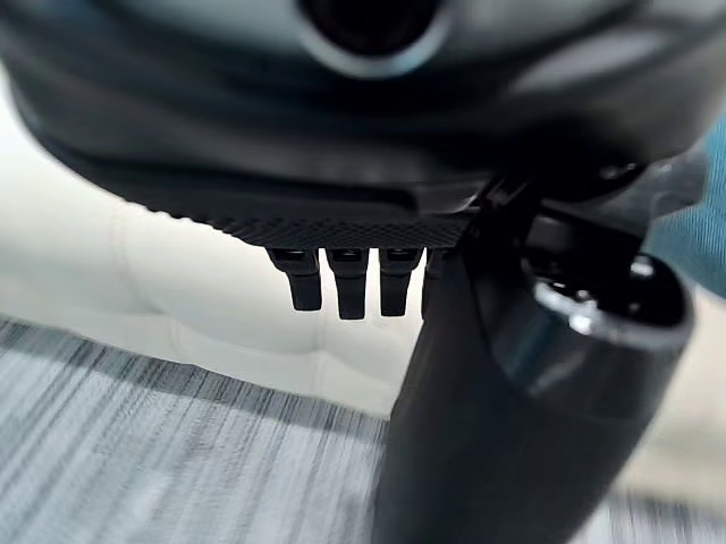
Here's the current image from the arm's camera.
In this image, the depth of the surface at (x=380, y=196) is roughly 2.6 in.
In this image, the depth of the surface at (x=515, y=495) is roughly 2.9 in.
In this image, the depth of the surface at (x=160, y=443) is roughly 24.7 in.
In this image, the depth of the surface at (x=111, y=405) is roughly 25.5 in.
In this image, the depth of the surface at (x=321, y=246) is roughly 3.7 in.
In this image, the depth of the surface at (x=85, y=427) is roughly 24.3 in.
